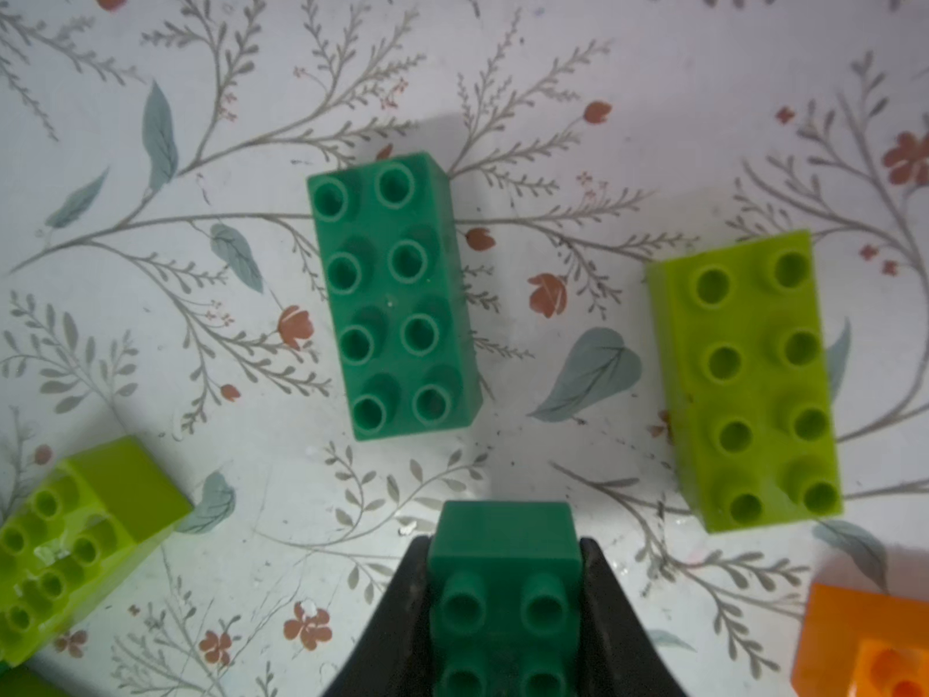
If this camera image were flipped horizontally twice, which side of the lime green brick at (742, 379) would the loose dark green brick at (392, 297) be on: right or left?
left
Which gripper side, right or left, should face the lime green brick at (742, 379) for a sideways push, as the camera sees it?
right
